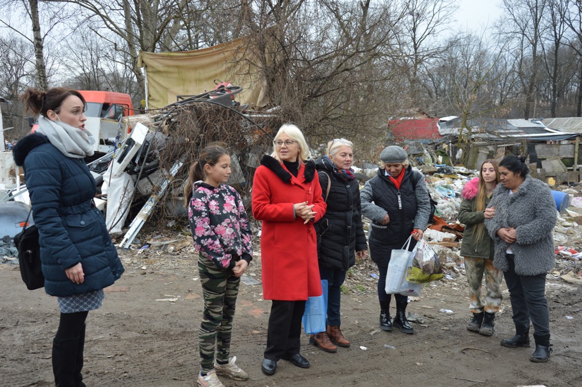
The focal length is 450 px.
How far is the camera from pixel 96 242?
2.72 metres

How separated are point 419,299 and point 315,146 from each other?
17.8ft

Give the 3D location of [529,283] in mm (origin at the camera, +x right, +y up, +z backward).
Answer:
(2148, -809, -4086)

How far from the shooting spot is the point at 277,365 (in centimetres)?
370

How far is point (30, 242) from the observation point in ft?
8.77

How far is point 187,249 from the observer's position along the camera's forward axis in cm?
760

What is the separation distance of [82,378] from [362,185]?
382 inches

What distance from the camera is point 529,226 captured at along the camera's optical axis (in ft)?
13.2

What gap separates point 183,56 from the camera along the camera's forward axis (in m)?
12.1

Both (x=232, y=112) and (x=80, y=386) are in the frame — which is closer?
(x=80, y=386)

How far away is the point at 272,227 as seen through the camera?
141 inches

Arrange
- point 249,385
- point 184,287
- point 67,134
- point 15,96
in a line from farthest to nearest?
point 15,96
point 184,287
point 249,385
point 67,134

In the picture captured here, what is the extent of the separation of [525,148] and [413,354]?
795 inches

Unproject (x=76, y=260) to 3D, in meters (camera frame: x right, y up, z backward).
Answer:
(-1.21, -0.38, -2.55)

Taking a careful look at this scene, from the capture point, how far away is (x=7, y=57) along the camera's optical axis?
3097 cm

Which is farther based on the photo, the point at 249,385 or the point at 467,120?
the point at 467,120

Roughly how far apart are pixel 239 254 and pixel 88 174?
113cm

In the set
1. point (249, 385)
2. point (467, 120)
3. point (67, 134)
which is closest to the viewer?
point (67, 134)

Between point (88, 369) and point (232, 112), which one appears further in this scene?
point (232, 112)

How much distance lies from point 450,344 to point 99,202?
20.6 ft

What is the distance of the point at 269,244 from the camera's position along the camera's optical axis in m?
3.59

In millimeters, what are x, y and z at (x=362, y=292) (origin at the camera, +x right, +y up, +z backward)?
(989, -1368, -6238)

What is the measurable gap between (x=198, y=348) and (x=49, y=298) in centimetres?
226
